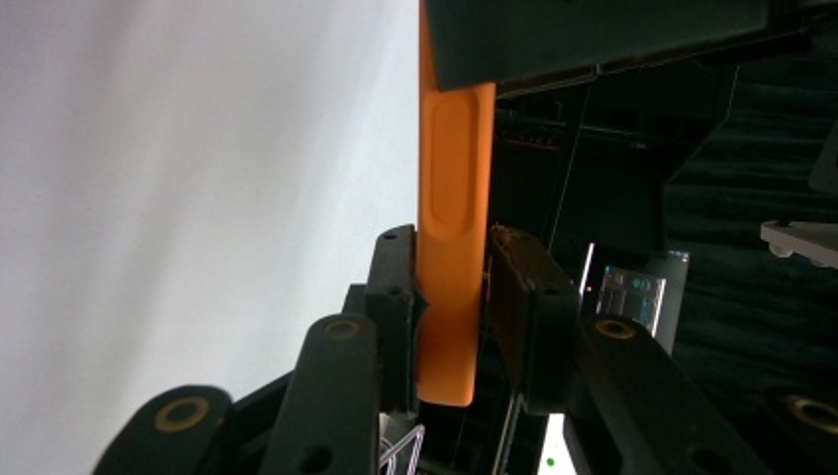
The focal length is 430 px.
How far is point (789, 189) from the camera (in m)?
2.08
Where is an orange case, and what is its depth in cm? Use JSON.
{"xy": [455, 113], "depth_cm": 7.1}
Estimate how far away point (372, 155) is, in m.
0.29
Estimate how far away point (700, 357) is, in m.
2.05
